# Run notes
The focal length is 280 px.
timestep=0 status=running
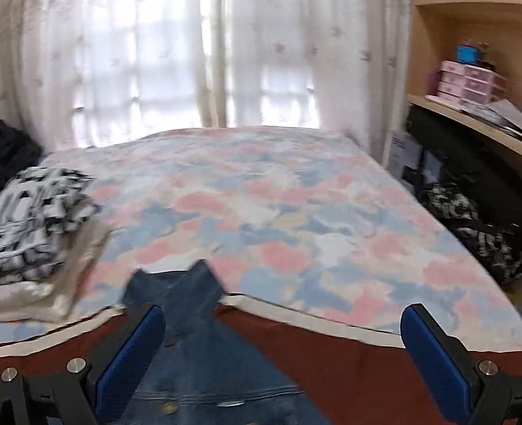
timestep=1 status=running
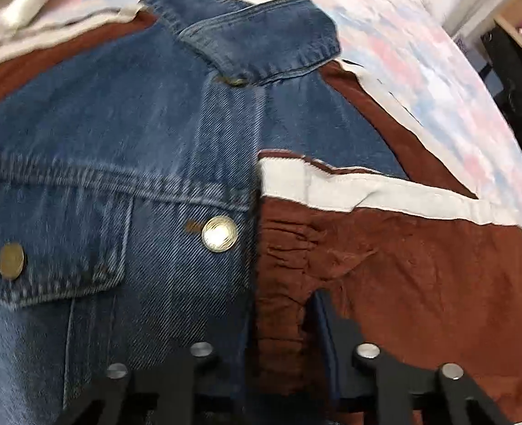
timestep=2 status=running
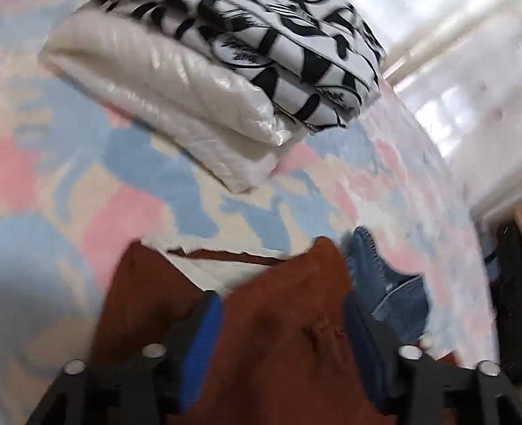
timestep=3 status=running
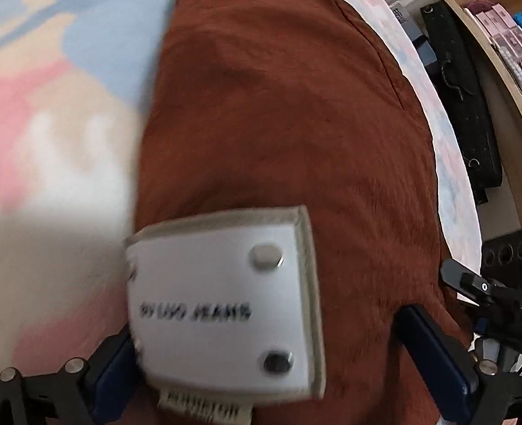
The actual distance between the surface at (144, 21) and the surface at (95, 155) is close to 10 cm.
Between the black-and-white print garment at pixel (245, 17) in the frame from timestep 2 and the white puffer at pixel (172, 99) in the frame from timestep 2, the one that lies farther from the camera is the white puffer.
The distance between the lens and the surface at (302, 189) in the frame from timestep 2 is 34 cm.
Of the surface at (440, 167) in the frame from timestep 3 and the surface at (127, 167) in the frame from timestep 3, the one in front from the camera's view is the surface at (127, 167) in the frame from timestep 3.
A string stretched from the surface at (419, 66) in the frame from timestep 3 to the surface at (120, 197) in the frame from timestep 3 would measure 69 cm.
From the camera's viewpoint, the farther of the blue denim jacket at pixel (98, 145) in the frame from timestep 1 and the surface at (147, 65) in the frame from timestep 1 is the surface at (147, 65) in the frame from timestep 1.
